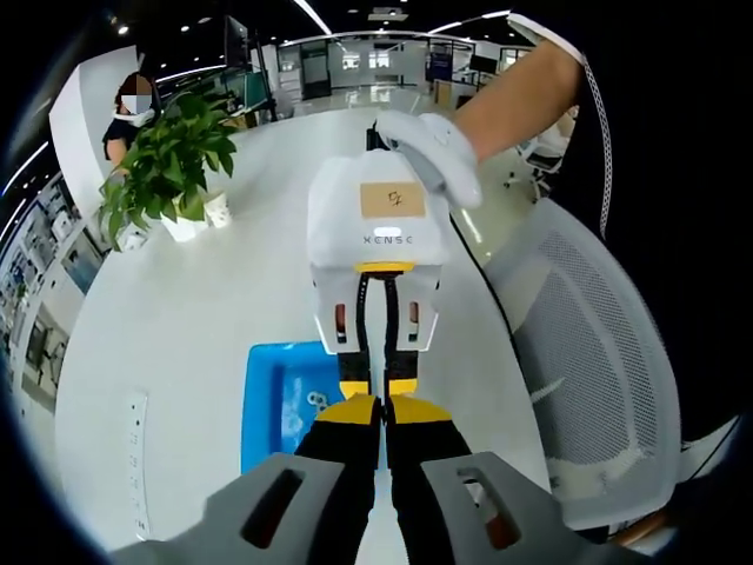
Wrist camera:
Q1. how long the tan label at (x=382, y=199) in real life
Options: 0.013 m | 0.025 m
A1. 0.025 m

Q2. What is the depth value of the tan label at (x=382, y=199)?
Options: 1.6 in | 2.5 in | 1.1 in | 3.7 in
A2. 3.7 in

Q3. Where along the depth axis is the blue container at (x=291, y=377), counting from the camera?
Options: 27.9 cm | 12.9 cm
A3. 27.9 cm

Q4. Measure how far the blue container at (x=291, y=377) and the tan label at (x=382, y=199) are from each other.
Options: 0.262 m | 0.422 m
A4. 0.262 m

